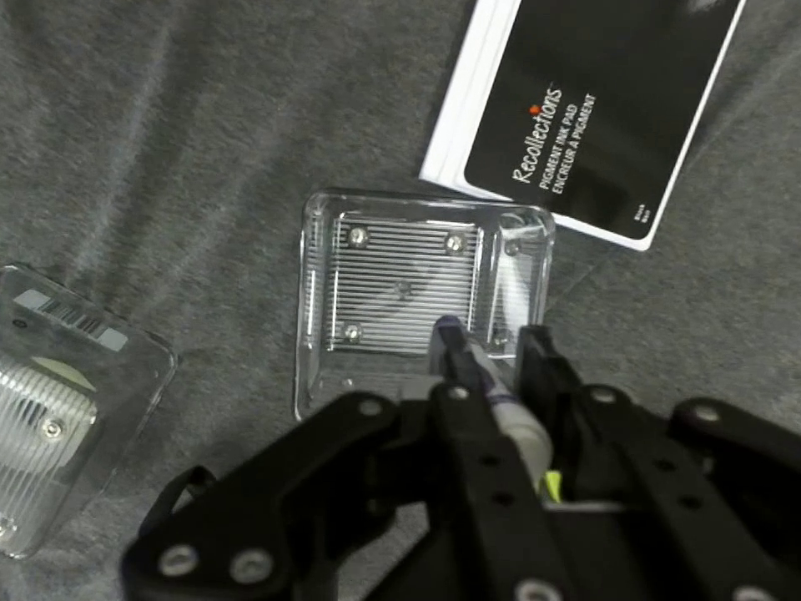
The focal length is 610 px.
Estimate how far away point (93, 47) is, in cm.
29.1
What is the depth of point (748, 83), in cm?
31.1
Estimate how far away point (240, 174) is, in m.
0.308
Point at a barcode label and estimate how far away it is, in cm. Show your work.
Location: (71, 320)
Edge pixels: (23, 293), (124, 343)
Size in pixels = sqrt((124 - 23)**2 + (343 - 293)**2) = 113 px
True size ~ 5.2 cm
Depth = focal length * true size / size in pixels = 610 * 5.2 / 113 = 28.1 cm
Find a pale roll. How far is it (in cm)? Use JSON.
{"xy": [18, 421], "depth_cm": 24.8}
